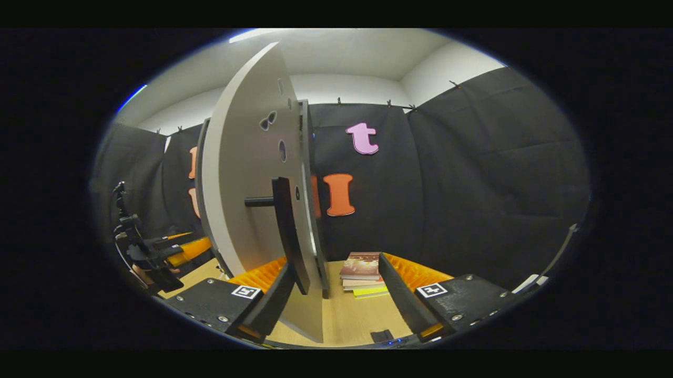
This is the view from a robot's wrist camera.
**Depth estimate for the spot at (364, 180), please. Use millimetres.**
Depth: 1029mm.

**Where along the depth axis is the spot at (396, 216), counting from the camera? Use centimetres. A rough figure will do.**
104cm, roughly.

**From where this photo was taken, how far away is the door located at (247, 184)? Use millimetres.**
Close to 129mm.

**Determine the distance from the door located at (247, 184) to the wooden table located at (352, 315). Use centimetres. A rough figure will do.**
Roughly 66cm.

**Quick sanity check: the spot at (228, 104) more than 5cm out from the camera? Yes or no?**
yes

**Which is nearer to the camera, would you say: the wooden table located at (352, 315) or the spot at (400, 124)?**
The nearer one is the wooden table located at (352, 315).

